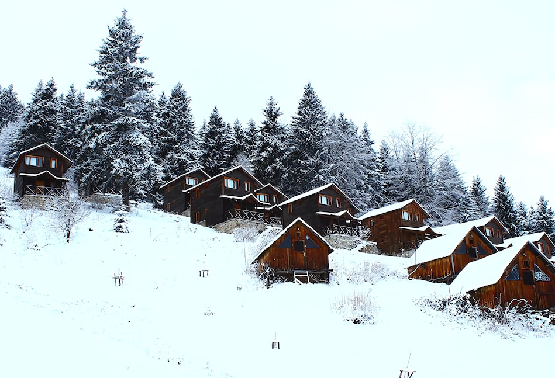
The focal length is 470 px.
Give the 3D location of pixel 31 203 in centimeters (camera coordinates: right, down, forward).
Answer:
(-2175, 124, 4159)

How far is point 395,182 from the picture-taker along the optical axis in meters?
61.5

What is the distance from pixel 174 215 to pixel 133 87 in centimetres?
1423

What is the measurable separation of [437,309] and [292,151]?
3606 cm

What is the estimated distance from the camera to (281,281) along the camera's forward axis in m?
29.3

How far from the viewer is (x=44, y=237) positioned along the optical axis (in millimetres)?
32253

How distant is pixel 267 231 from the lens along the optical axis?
44.3 metres

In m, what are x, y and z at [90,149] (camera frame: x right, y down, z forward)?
(-17.73, -3.77, 44.47)

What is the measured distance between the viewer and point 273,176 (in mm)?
60938

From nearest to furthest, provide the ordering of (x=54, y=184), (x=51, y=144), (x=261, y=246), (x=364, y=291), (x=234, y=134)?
1. (x=364, y=291)
2. (x=261, y=246)
3. (x=54, y=184)
4. (x=51, y=144)
5. (x=234, y=134)

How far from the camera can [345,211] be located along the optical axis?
4881 cm

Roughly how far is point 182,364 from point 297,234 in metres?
17.3

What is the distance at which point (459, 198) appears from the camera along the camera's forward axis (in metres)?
60.0

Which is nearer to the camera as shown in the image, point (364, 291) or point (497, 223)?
point (364, 291)

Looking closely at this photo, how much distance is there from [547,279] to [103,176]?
37367 mm

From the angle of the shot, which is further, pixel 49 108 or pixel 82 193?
pixel 49 108

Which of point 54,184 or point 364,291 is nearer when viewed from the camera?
point 364,291

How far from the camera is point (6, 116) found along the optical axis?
3117 inches

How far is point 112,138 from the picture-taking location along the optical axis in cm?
4521

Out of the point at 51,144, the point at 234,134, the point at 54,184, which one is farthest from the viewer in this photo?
the point at 234,134

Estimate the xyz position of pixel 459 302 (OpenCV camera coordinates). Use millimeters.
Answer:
(10649, 6677, 27375)

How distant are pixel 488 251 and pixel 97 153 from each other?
35.5 metres

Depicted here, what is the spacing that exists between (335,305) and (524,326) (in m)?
11.4
